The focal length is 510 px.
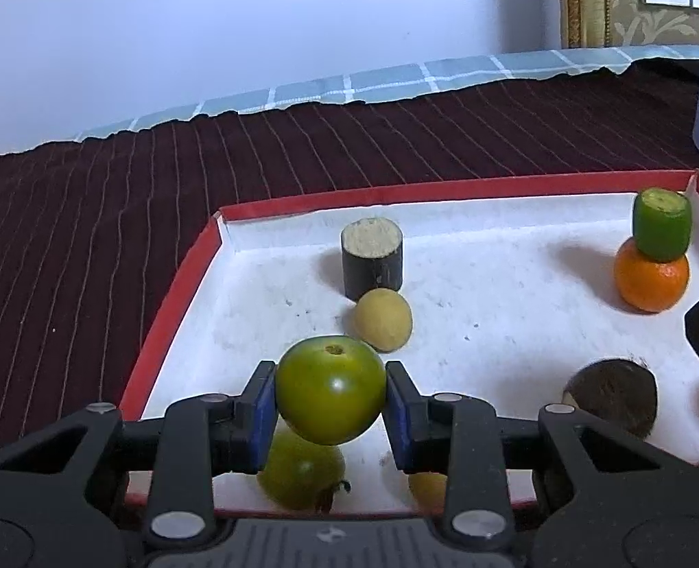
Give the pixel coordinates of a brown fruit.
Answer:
[613,395]

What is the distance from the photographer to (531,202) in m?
0.290

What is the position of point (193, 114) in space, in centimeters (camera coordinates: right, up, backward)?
(-17.9, 19.4, -54.8)

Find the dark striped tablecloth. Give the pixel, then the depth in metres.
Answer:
(61,233), 0.386 metres

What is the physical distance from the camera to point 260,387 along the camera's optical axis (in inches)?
4.86

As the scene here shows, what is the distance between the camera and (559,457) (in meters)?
0.078

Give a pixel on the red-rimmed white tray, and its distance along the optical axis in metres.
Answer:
(178, 315), 0.254 metres

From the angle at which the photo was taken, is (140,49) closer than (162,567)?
No

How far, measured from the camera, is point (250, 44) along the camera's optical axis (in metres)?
0.772

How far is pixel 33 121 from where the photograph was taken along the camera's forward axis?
0.868 metres

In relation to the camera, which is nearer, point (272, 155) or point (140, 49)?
point (272, 155)

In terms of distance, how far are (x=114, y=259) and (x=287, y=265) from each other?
13.7 cm

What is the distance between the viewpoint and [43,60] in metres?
0.780

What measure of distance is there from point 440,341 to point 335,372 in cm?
12.8

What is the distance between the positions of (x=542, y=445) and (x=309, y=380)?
6.2 cm

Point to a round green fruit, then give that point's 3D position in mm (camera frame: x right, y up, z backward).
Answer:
[332, 389], at (-4, -27, -128)

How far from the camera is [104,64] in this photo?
31.28 inches

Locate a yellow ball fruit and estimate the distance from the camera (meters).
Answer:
(381, 320), 0.238 meters

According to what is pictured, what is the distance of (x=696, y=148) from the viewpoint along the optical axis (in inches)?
13.86

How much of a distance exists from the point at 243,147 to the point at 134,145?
0.145 metres

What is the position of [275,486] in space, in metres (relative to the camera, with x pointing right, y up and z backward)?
(-0.026, -0.074, -0.177)

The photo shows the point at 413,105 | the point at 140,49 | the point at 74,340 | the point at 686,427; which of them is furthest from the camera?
the point at 140,49
